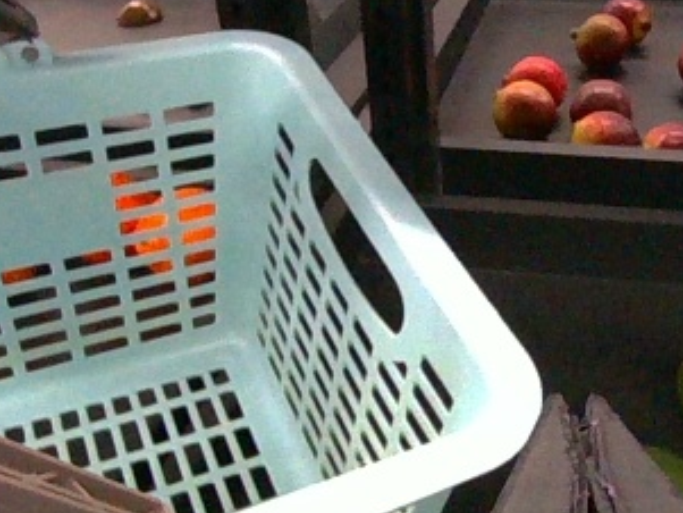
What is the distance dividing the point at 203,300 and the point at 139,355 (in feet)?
0.148

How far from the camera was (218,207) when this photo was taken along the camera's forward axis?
0.494 metres

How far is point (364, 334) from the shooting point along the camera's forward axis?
0.405 metres

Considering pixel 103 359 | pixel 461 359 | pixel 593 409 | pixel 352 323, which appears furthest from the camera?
pixel 103 359

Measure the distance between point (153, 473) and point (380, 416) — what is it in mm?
152

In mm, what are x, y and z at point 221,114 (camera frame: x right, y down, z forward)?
(-58, -71, 460)

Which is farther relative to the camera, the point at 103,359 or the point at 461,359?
the point at 103,359

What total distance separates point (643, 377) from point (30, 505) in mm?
609

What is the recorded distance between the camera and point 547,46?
1362mm

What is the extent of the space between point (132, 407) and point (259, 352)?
0.240ft

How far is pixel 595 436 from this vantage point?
88mm

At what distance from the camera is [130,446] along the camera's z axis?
1.646 feet

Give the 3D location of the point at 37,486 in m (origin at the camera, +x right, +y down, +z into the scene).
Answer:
(-0.064, 0.049, 0.207)

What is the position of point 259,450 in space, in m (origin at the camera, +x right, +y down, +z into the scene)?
(-0.041, 0.100, 0.485)

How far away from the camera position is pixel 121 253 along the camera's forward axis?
486mm

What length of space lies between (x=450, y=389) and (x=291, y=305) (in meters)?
0.159

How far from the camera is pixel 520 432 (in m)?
0.277

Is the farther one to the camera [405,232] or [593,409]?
[405,232]

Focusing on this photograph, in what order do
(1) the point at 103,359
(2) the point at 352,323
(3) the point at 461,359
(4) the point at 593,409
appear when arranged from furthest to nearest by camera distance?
(1) the point at 103,359 → (2) the point at 352,323 → (3) the point at 461,359 → (4) the point at 593,409

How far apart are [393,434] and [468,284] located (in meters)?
0.081

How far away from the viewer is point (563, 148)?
91.5 centimetres

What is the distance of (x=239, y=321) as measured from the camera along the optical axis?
1.758 ft

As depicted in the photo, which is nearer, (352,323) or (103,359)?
(352,323)
